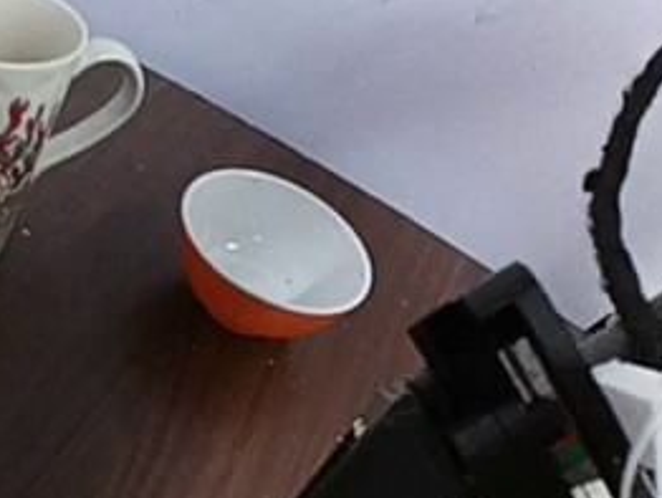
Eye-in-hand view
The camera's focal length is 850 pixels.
1. Using depth, how far is the spot at x=256, y=152 from the spot at x=102, y=18? (in millimetres)
213
2. What's the range from the camera to the spot at x=562, y=147? (in millimetres)
678
3. Is it the case that the spot at x=46, y=256 is closer to the camera than the spot at x=274, y=69?
Yes
4. What's the spatial distance between the spot at x=468, y=233 and the spot at x=274, y=69? (in millimetres)
217
5. How far back from the lens is the spot at x=536, y=24? (in millimetres)
641
6. From the camera, how far is the spot at x=256, y=152? (in millimetres)
654
7. How far is the spot at x=562, y=147 located from the spot at x=46, y=256? (in millimetres)
418
8. the depth at the spot at x=102, y=18? (in millimetres)
731
